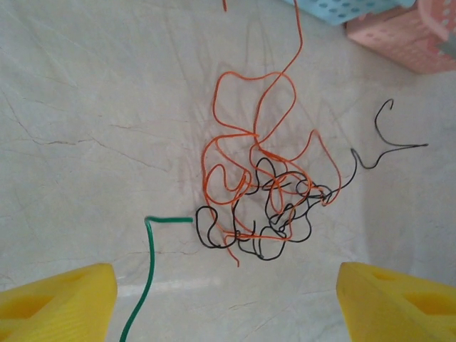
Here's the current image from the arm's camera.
<question>The blue basket located at (336, 12): how do the jaws need to move on all three axes to get there? Answer in inches.</question>
<answer>right 4.5; up 3.7; forward 10.1</answer>
<question>Is the pink basket located at (415, 37) less than 20 inches from where the fingers end?</question>
<answer>Yes.</answer>
